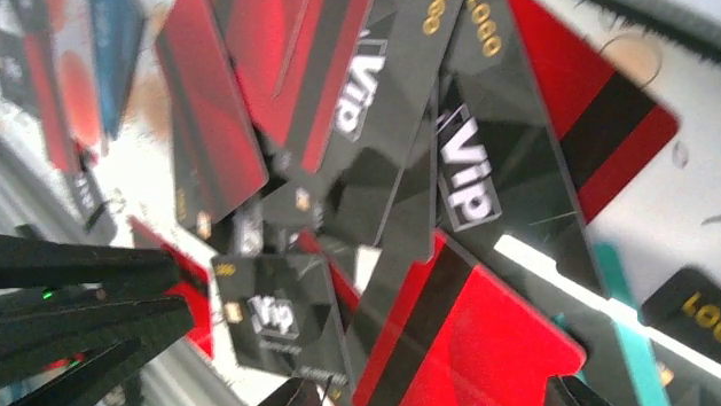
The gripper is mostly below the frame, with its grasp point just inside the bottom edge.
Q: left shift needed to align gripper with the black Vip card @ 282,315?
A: Yes.
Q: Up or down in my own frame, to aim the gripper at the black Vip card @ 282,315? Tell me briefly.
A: It's down.
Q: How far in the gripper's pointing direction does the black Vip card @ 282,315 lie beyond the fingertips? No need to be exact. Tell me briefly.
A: Roughly 4in ahead of the tips.
